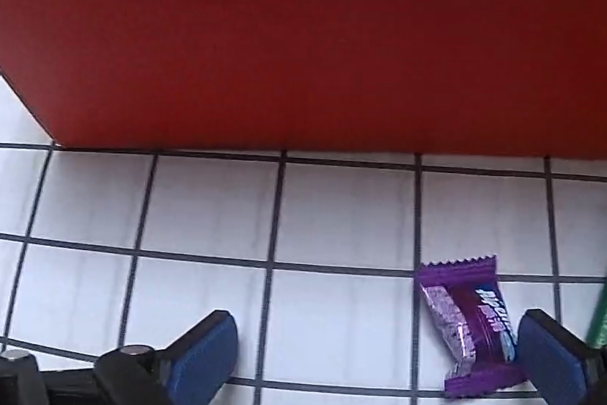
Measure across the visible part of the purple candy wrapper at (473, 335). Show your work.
True size: about 4.2 cm
Edges: (454, 262), (488, 393)
Apparent size = sqrt((488 - 454)^2 + (393 - 262)^2) = 135 px
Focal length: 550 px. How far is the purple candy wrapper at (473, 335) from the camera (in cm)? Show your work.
Depth = focal length * true size / apparent size = 550 * 4.2 / 135 = 17.1 cm
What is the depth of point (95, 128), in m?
0.173
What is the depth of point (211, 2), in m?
0.118
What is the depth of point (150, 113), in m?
0.165
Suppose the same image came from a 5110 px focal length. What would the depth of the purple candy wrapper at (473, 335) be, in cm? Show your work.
Depth = focal length * true size / apparent size = 5110 * 4.2 / 135 = 159.0 cm
